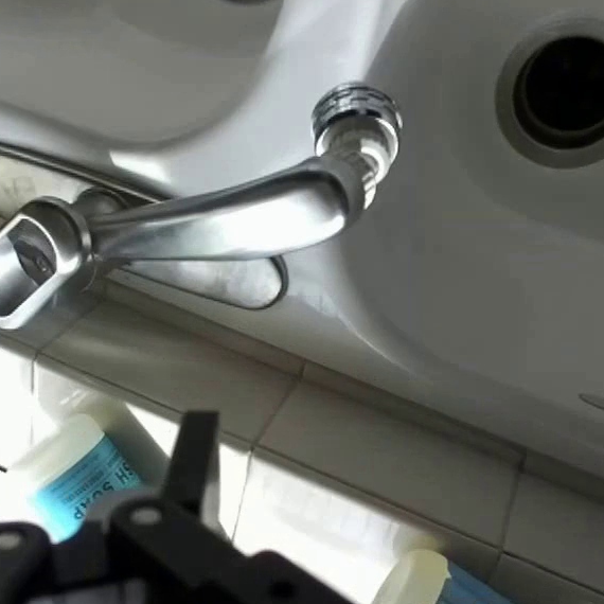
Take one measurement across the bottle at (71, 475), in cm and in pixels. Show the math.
Physical size ≈ 5.9 cm
Opposite edges: (33, 504), (113, 445)
Size in pixels = √((113 − 33)² + (504 − 445)²) = 99 px
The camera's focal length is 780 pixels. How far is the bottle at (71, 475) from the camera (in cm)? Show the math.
Distance from the camera = focal length × physical size ÷ size in pixels = 780 × 5.9 ÷ 99 = 46.5 cm
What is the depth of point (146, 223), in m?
0.41
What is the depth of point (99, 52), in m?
0.58
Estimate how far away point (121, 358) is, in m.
0.50
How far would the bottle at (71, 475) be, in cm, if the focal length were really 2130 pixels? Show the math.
Distance from the camera = focal length × physical size ÷ size in pixels = 2130 × 5.9 ÷ 99 = 126.9 cm
